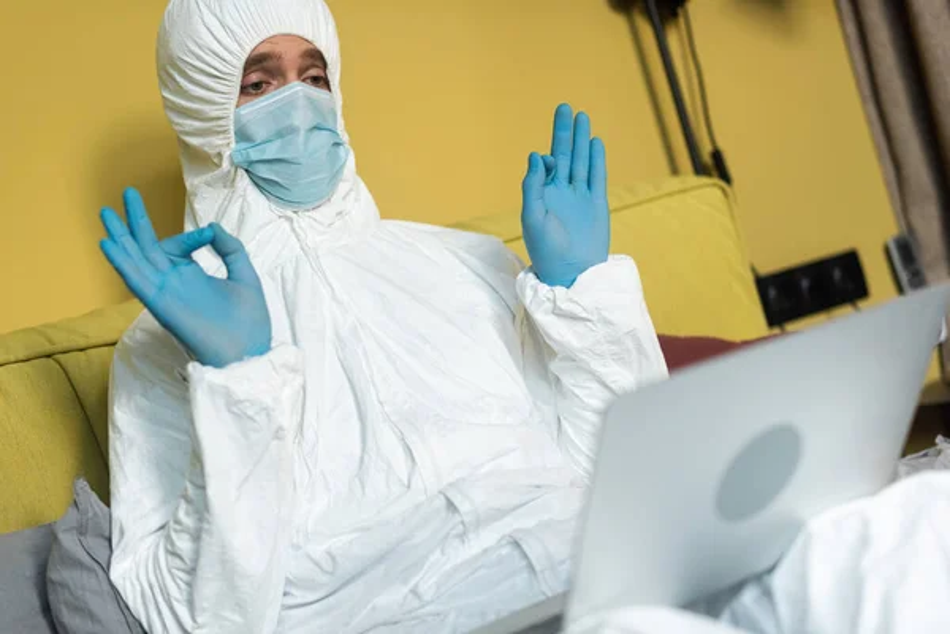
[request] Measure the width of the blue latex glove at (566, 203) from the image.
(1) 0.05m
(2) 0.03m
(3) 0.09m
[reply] (3)
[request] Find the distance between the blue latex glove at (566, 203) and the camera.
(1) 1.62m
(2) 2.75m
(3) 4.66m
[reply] (1)
